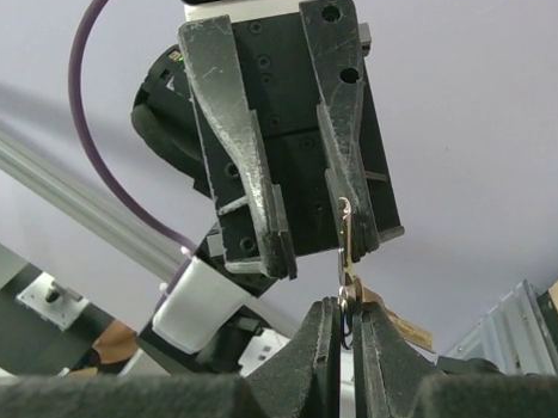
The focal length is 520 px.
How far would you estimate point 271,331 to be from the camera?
0.526 m

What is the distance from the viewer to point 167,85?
11.57 inches

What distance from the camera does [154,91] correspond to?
11.69 inches

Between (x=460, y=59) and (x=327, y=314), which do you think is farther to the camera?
(x=460, y=59)

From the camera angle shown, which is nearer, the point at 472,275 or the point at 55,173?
the point at 472,275

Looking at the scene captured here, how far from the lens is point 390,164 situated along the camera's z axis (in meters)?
0.682

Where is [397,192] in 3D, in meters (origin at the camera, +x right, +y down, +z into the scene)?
(0.162, -0.022, 0.696)

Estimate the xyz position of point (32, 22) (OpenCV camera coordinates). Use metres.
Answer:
(-0.311, -0.239, 0.709)

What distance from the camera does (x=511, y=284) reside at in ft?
2.312

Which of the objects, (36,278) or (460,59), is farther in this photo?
(36,278)

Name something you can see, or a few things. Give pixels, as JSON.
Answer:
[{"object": "key", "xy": [347, 231]}]

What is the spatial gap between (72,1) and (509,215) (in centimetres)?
62.4

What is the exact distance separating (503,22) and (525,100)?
0.324 feet

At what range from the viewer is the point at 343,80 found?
19.3cm

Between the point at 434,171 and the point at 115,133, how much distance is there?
43.8 cm

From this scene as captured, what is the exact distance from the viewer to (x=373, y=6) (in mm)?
606

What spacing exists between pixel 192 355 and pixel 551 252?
1.590 feet

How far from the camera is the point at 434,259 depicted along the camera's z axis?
2.363ft
